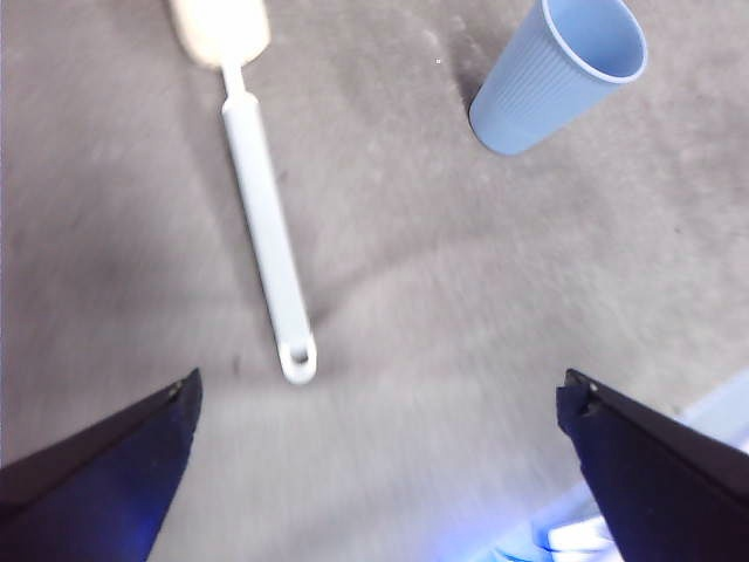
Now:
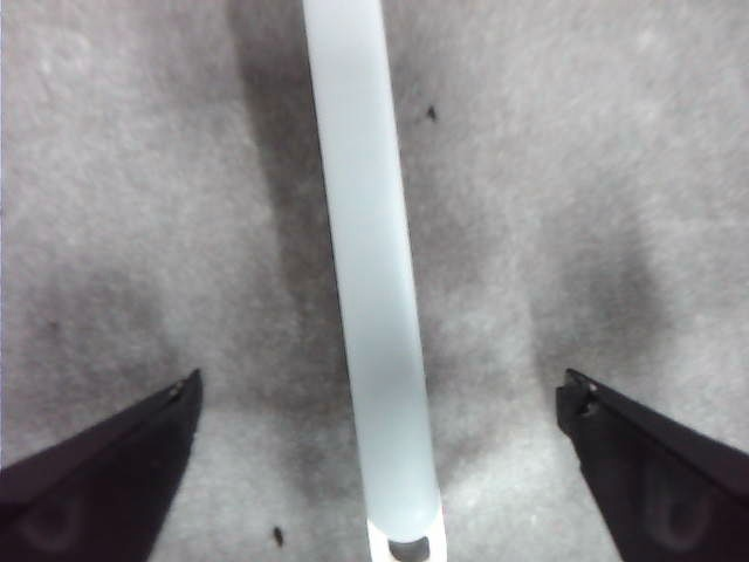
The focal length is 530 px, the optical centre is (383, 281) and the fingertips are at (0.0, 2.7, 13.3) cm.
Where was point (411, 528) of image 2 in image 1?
[300, 338]
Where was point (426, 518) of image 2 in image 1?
[304, 335]
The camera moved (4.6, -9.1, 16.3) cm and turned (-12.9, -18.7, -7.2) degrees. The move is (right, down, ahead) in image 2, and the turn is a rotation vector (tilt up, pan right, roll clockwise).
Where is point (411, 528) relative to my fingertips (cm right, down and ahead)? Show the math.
In image 1: (300, 338)
Lens distortion: small
Corrected for the turn = (300, 338) rotated by (12.9, 18.7, 7.2) degrees = (476, 218)
Parallax in y = 218 - 528 = -310 px
Pixels from centre = 218 - 281 = -63 px
Depth = (focal length · move down - pixels from centre · move ahead) / parallax = (530 · (-9.1) - (-63) · 16.3) / (-310) = (-4823 - (-1026.9)) / (-310) = -3796.1 / (-310) = 12.2 cm
Right of the camera = (x - centre x) · depth / focal length = (411 - 383) · 12.2 / 530 = 0.6 cm
Down from the camera = (y - centre y) · depth / focal length = (528 - 281) · 12.2 / 530 = 5.7 cm
From the fingertips = (right, down, depth) - fingertips = (0.6, 5.7, 12.2) - (0.0, 2.7, 13.3) = (0.6, 3.0, -1.1) cm
Would closing now pinch that exact spot? no
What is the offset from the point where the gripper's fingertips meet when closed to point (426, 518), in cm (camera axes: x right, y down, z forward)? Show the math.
In image 1: (304, 335)
Lens distortion: small
Corrected for the turn = (304, 335) rotated by (12.9, 18.7, 7.2) degrees = (480, 215)
Parallax in y = 215 - 518 = -303 px
Pixels from centre = 215 - 281 = -66 px
Depth = (focal length · move down - pixels from centre · move ahead) / parallax = (530 · (-9.1) - (-66) · 16.3) / (-303) = (-4823 - (-1075.8)) / (-303) = -3747.2 / (-303) = 12.4 cm
Right of the camera = (x - centre x) · depth / focal length = (426 - 383) · 12.4 / 530 = 1.0 cm
Down from the camera = (y - centre y) · depth / focal length = (518 - 281) · 12.4 / 530 = 5.5 cm
From the fingertips = (right, down, depth) - fingertips = (1.0, 5.5, 12.4) - (0.0, 2.7, 13.3) = (1.0, 2.8, -0.9) cm
Would closing now pinch that exact spot? no
